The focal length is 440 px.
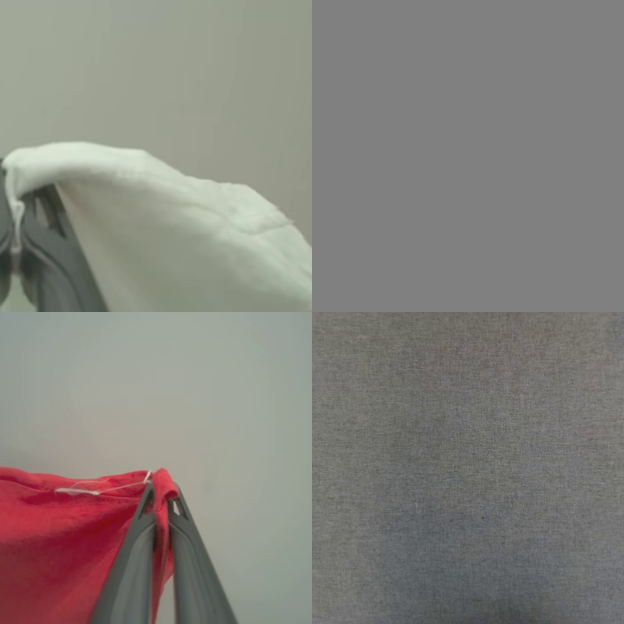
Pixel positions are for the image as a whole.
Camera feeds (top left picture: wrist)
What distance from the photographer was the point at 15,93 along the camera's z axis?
329mm

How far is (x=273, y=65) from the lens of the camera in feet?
1.406

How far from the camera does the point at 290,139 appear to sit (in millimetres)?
420

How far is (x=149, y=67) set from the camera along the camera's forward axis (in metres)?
0.379

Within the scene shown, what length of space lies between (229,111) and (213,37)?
6.5cm

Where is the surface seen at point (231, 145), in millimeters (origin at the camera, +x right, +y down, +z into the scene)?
(56, -9, 391)

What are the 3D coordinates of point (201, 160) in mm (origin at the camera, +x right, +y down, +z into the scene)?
(33, 3, 372)

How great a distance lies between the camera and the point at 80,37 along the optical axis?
35.7 cm

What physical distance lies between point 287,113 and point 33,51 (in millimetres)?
221

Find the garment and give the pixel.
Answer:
(204, 284)

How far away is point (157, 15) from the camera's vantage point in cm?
39.0

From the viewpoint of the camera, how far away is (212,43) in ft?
1.342

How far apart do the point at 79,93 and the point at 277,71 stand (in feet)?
0.581

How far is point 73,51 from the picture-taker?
35.3 cm
